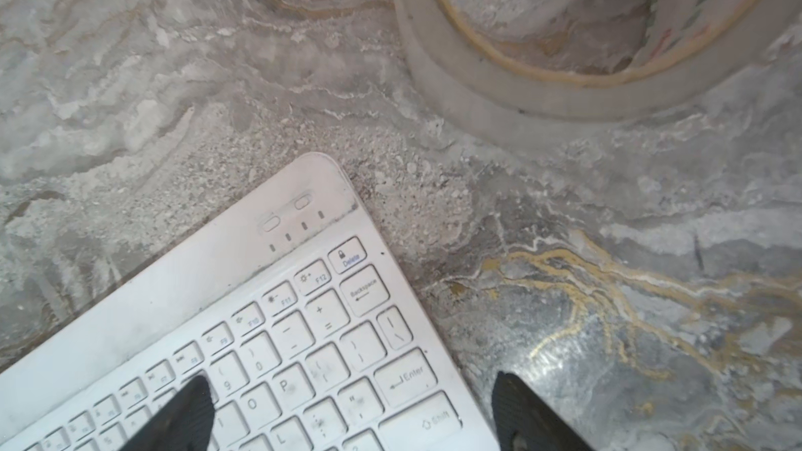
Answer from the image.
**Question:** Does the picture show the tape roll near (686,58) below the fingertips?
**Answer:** no

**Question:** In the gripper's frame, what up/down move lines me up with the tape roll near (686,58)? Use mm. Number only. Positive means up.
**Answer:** 80

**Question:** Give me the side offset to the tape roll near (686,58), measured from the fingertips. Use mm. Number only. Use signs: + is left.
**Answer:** -76

